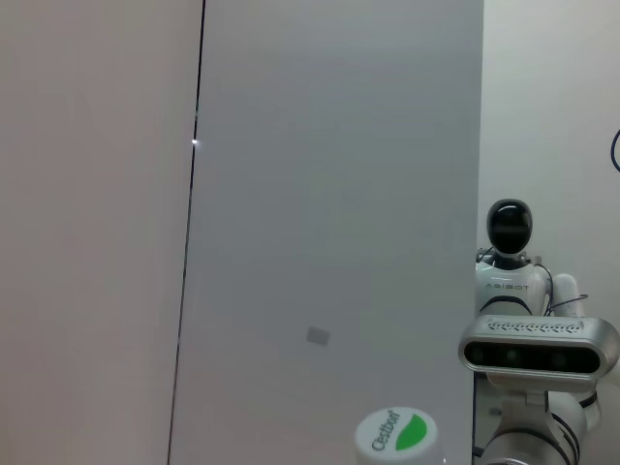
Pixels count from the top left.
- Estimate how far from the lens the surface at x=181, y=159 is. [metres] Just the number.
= 0.82
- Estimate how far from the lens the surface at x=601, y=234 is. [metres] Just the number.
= 2.62
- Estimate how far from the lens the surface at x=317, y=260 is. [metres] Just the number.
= 0.79
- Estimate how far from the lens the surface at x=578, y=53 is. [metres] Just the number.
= 2.74
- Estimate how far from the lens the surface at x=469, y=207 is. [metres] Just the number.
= 0.76
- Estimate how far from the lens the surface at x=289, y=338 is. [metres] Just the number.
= 0.79
